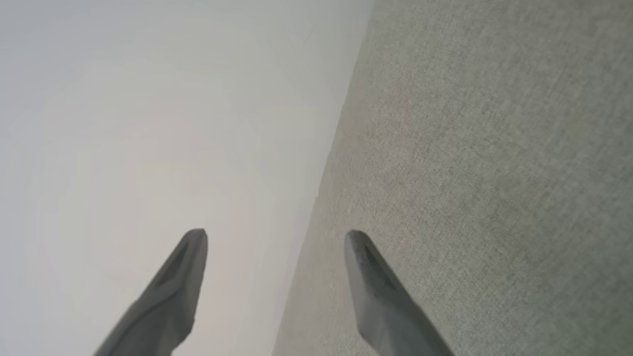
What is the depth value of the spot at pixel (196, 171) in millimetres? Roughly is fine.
The spot at pixel (196, 171) sits about 606 millimetres away.

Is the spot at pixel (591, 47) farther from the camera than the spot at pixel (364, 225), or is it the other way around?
My answer is the spot at pixel (364, 225).

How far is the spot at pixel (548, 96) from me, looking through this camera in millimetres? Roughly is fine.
It's about 149 millimetres away.

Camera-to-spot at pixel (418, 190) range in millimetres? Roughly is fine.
Approximately 217 millimetres.

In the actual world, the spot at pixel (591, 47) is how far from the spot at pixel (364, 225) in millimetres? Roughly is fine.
I get 173 millimetres.

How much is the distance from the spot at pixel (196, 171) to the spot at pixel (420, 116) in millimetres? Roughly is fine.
Roughly 469 millimetres in a straight line.

